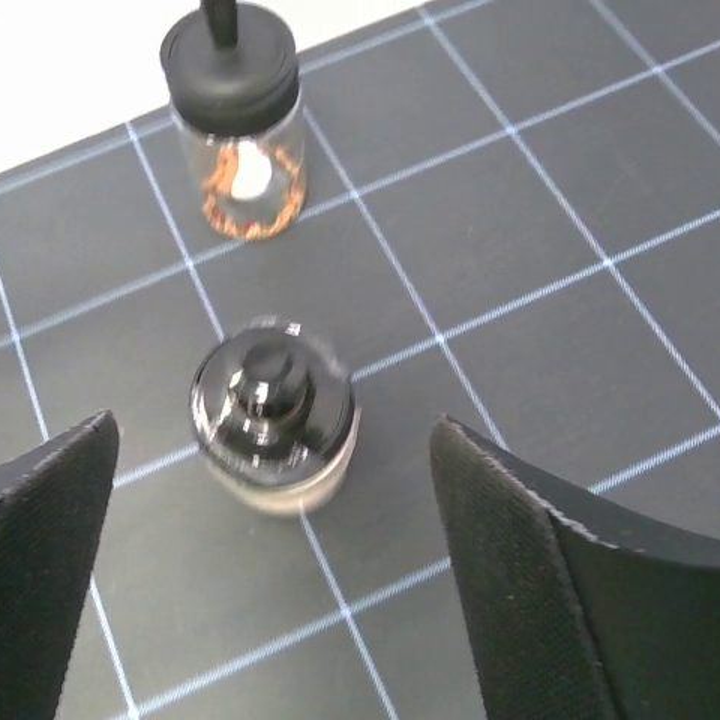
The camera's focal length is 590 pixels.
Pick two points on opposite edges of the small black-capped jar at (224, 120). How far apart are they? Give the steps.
Real size ≈ 5.9 cm
Opposite edges: (178, 128), (302, 109)
Size in the image = sqrt((302 - 178)^2 + (128 - 109)^2) = 125 px
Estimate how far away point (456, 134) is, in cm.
36.6
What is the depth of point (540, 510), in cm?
8.8
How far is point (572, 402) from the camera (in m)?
0.304
